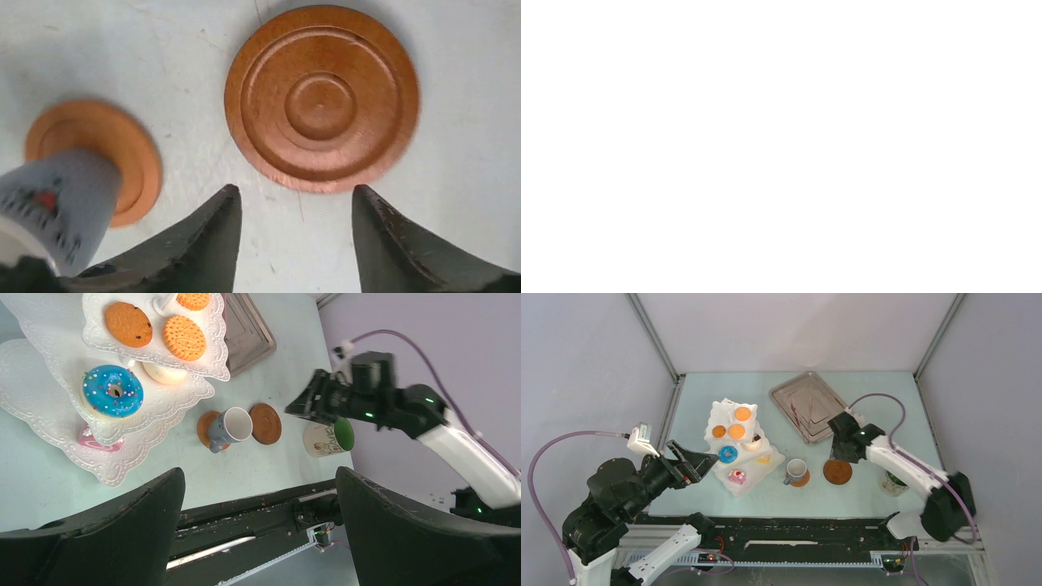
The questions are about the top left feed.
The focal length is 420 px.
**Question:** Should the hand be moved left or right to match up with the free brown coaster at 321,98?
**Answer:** Right for the free brown coaster at 321,98.

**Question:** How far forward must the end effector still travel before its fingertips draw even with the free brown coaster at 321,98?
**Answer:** 89 millimetres more.

